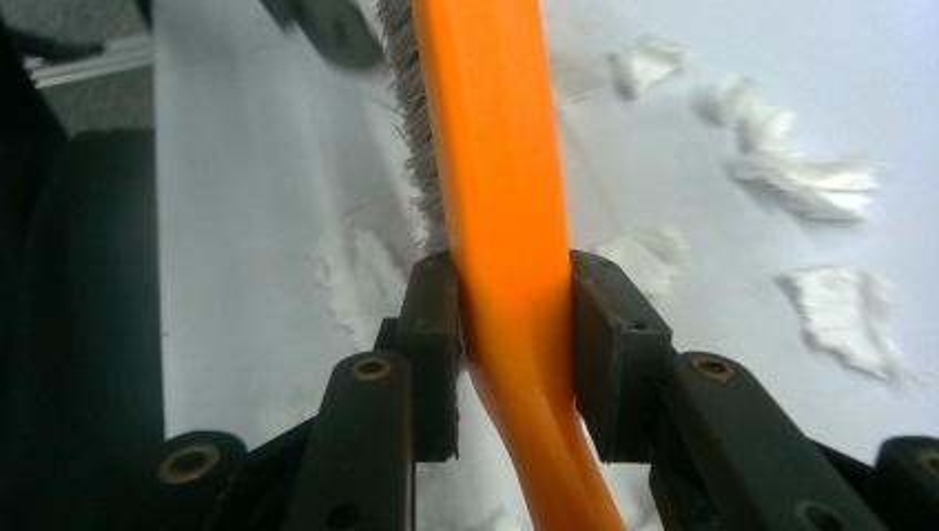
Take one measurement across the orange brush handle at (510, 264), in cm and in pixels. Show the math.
True size ≈ 2.0 cm
Opposite edges: (461, 273), (568, 255)
Size in the image = √((568 - 461)² + (273 - 255)²) = 109 px
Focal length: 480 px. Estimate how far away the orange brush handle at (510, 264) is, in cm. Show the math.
Distance = focal length · true size / size in the image = 480 · 2.0 / 109 = 8.8 cm
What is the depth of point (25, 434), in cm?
20.2
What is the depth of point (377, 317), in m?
0.20
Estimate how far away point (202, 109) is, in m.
0.24
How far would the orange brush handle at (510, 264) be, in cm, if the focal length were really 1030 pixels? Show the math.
Distance = focal length · true size / size in the image = 1030 · 2.0 / 109 = 18.9 cm
